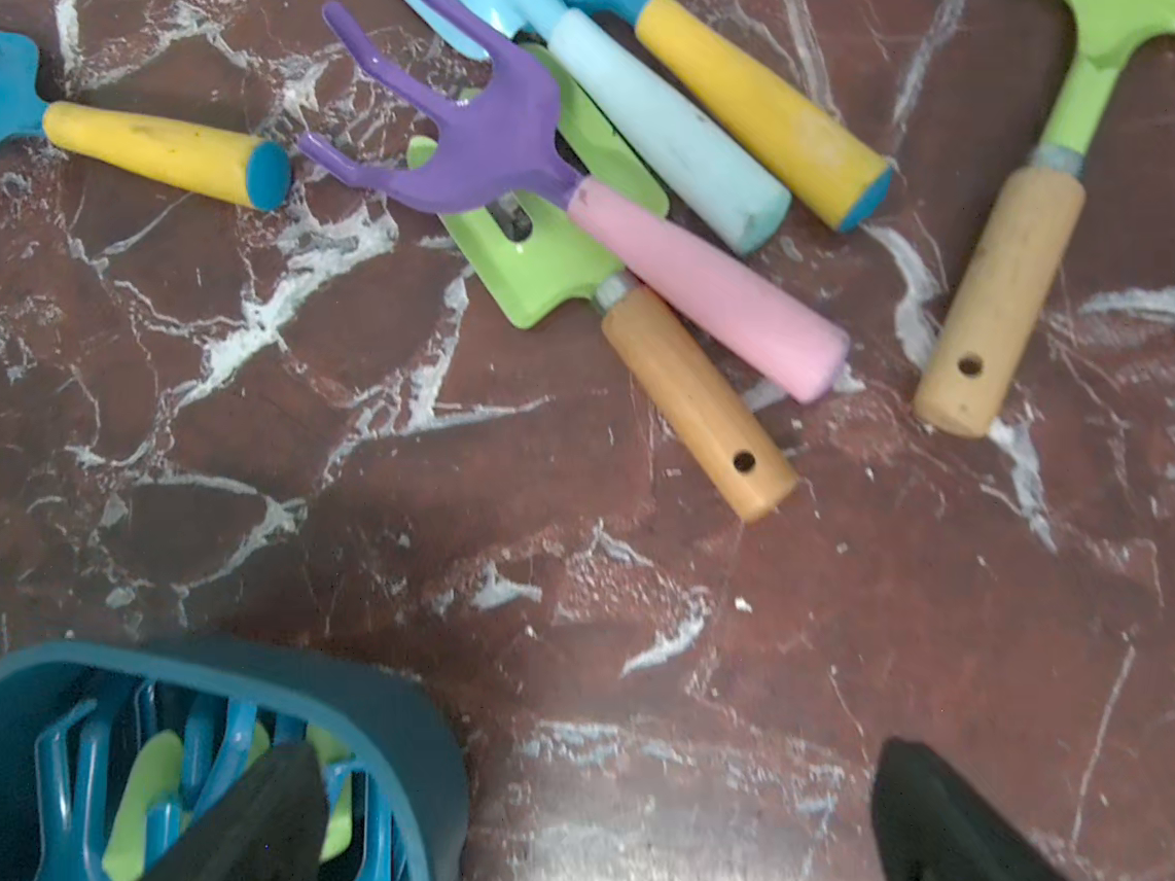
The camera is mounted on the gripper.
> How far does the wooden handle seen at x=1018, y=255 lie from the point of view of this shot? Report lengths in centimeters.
21.4 cm.
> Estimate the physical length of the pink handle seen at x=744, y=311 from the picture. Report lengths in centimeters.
10.2 cm.
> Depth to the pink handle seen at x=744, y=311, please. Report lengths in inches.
8.8 in.
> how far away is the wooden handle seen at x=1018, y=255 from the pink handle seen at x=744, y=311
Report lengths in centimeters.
8.4 cm.
